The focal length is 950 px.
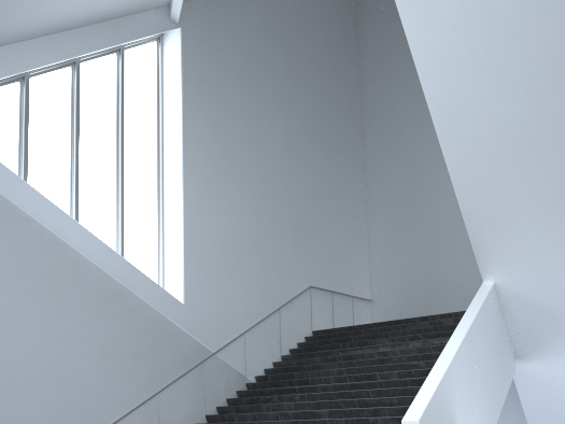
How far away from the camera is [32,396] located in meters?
15.0

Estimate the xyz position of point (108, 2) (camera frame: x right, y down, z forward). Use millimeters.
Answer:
(-3165, -3788, 17374)

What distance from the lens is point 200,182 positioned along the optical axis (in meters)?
20.0

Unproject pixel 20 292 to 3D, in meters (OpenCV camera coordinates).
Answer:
(-4.22, 1.29, 15.17)

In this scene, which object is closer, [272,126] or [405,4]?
[405,4]

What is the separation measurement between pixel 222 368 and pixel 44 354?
202 inches

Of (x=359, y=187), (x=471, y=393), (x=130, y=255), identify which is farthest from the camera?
(x=359, y=187)

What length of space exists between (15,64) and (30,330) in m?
4.44

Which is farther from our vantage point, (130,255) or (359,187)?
(359,187)

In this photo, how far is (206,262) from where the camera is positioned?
1977cm

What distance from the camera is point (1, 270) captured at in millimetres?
14886

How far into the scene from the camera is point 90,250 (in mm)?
16755

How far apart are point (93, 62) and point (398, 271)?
10856mm

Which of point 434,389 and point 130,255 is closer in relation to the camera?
point 434,389

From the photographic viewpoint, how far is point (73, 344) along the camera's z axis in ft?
52.6

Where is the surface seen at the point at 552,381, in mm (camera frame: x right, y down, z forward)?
(5178, 3260, 18433)

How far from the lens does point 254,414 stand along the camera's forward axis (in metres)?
17.9

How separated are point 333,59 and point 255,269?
7604 mm

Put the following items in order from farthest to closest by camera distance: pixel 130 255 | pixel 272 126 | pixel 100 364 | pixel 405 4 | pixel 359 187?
pixel 359 187 > pixel 272 126 > pixel 130 255 > pixel 100 364 > pixel 405 4

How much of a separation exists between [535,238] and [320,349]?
284 inches

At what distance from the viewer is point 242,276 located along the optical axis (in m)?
20.9

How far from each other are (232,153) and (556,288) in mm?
8050

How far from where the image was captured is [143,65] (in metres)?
19.9
